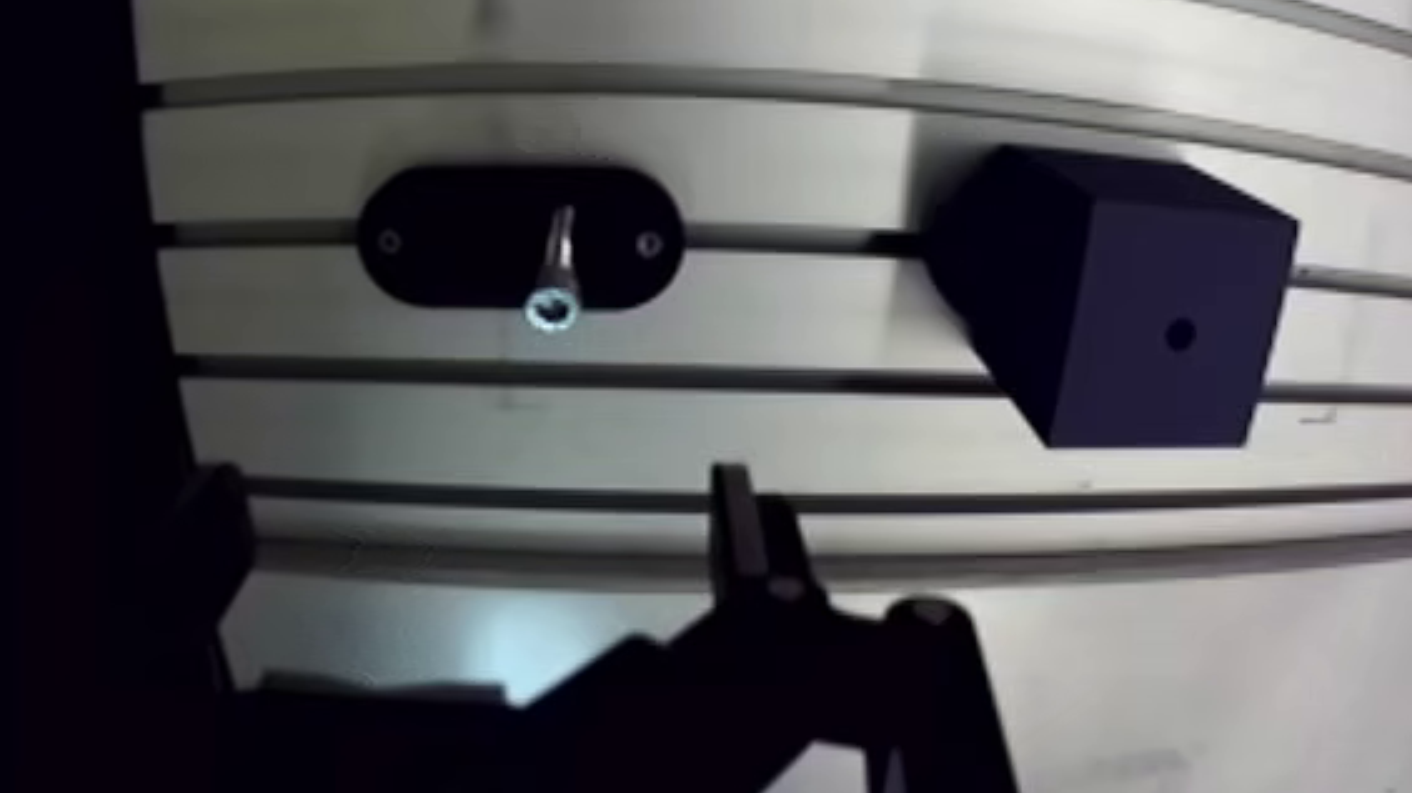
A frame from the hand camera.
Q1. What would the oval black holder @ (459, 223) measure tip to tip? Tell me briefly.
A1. Estimated 10.4 centimetres.

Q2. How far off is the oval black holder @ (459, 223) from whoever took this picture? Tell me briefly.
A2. It's about 29.2 centimetres away.

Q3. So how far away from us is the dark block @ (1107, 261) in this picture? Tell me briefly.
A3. 23.6 centimetres from the camera.

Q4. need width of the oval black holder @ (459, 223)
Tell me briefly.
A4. My estimate is 4.4 centimetres.

